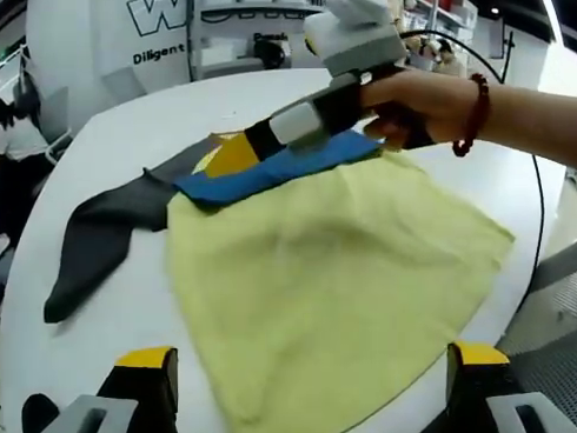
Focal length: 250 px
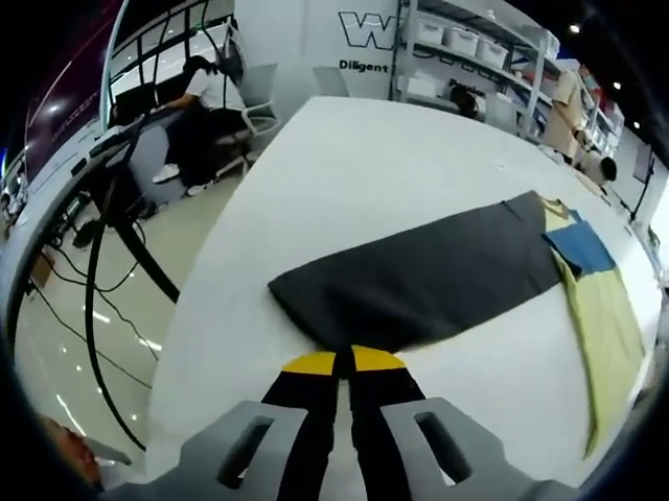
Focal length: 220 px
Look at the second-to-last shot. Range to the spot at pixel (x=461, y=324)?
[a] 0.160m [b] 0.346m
a
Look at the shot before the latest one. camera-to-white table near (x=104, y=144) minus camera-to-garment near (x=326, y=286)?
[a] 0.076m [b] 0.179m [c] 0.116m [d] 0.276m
d
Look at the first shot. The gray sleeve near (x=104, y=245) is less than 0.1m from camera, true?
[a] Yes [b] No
b
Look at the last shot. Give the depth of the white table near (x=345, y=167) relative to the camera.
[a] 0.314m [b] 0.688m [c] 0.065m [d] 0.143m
a
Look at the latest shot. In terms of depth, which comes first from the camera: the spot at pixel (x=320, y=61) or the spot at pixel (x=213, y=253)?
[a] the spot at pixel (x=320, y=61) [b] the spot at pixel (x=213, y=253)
b
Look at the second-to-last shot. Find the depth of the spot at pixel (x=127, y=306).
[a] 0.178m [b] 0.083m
a
